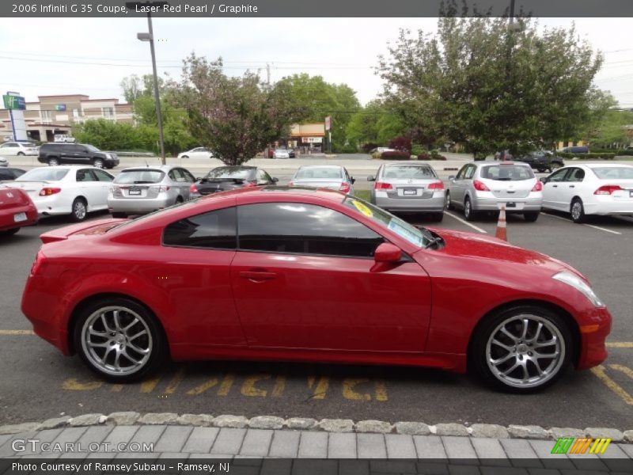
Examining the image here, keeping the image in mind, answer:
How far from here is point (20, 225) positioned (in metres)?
8.93

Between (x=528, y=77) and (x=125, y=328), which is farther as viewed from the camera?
(x=528, y=77)

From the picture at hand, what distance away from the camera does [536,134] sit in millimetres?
15094

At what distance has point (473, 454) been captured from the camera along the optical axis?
2.63m

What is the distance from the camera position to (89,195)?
12000 mm

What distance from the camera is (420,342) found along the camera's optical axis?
3.27m

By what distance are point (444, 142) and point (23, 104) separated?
60632 millimetres

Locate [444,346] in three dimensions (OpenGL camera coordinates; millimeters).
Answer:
(920, -783, -3260)

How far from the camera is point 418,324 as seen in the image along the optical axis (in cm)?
323

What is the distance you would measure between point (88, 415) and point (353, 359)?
6.09 ft

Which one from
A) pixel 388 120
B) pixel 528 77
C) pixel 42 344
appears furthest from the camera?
pixel 388 120

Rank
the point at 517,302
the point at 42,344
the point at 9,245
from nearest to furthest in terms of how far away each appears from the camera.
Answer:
1. the point at 517,302
2. the point at 42,344
3. the point at 9,245

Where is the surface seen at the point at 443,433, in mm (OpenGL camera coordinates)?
(792, -1221, -2824)

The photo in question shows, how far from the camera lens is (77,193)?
11.5 metres

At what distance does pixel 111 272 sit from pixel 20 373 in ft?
4.16

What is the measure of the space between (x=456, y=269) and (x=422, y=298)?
0.33 m

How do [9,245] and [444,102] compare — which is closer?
[9,245]

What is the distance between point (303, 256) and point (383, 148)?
64979 millimetres

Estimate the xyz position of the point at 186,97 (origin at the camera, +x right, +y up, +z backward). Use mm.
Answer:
(-5495, 5896, -19125)

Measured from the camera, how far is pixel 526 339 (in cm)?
328

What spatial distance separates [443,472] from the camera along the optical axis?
2.48 metres

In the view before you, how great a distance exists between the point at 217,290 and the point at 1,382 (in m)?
1.91
